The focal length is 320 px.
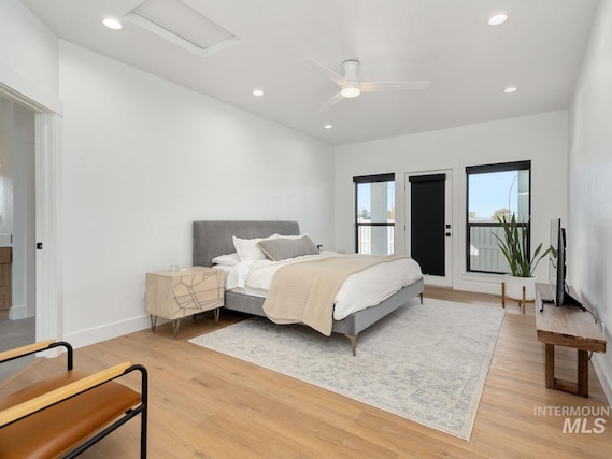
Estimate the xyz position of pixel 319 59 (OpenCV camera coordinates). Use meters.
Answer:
(0.13, -1.68, 3.17)

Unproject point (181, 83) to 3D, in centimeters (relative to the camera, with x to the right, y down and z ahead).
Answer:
(-148, -173, 374)

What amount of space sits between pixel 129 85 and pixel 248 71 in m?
1.26

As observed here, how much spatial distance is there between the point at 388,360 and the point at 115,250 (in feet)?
9.18

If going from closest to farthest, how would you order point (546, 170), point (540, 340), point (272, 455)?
point (272, 455), point (540, 340), point (546, 170)

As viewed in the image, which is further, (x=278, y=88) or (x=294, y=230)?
(x=294, y=230)

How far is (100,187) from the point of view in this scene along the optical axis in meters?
3.06

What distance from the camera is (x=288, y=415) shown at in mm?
1920

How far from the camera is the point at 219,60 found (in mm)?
3234

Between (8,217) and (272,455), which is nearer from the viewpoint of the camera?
(272,455)

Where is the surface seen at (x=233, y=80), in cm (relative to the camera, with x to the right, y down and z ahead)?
(-84, -173, 368)

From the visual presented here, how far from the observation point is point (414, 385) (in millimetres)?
2293

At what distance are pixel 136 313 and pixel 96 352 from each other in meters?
0.59

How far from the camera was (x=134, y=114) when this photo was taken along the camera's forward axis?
3.36 meters

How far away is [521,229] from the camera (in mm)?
5136

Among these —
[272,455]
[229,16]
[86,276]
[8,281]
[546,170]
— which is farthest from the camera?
[546,170]

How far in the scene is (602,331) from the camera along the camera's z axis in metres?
2.20

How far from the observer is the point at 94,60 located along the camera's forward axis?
9.95 ft

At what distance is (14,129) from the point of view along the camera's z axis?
3.81m

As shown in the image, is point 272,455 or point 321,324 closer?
point 272,455

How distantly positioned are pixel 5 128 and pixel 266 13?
3685 millimetres

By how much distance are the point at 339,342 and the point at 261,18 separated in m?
2.88

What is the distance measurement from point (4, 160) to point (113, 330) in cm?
275
